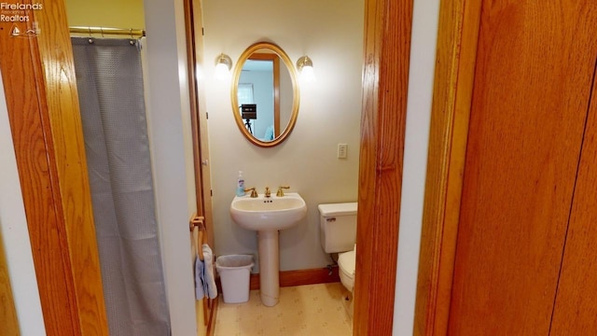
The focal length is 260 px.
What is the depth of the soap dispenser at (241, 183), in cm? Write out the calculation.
Endpoints: (240, 170), (240, 196)
Physical size ~ 20.9 cm
Size in pixels = 196 - 170 = 26 px
Distance from the camera = focal length * physical size / size in pixels = 260 * 20.9 / 26 = 209.0 cm
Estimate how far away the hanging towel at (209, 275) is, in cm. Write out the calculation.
Endpoints: (206, 243), (211, 299)
Physical size ~ 31.2 cm
Size in pixels = sqrt((211 - 206)**2 + (299 - 243)**2) = 56 px
Distance from the camera = focal length * physical size / size in pixels = 260 * 31.2 / 56 = 144.9 cm
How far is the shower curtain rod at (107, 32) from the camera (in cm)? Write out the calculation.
Endpoints: (69, 29), (145, 33)
Physical size ~ 35.5 cm
Size in pixels = sqrt((145 - 69)**2 + (33 - 29)**2) = 76 px
Distance from the camera = focal length * physical size / size in pixels = 260 * 35.5 / 76 = 121.4 cm
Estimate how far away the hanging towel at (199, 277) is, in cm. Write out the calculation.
Endpoints: (197, 255), (199, 300)
Physical size ~ 24.4 cm
Size in pixels = sqrt((199 - 197)**2 + (300 - 255)**2) = 45 px
Distance from the camera = focal length * physical size / size in pixels = 260 * 24.4 / 45 = 141.0 cm
